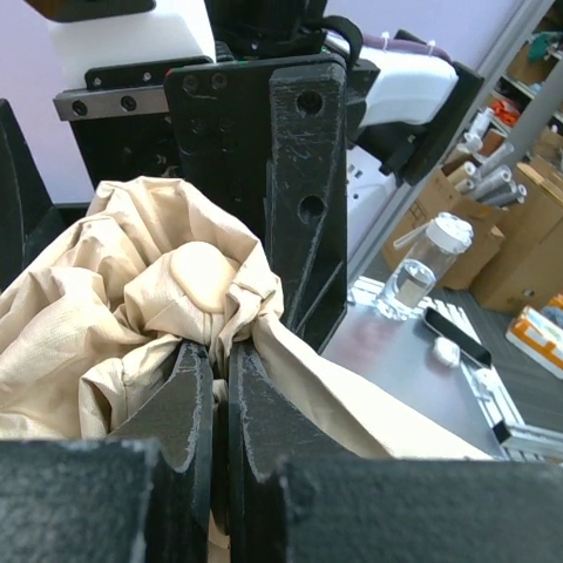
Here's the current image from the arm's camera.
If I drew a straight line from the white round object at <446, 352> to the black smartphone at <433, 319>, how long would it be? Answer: approx 81 mm
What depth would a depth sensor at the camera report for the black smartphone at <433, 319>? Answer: It's roughly 935 mm from the lens.
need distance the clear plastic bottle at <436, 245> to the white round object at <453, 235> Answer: About 34 mm.
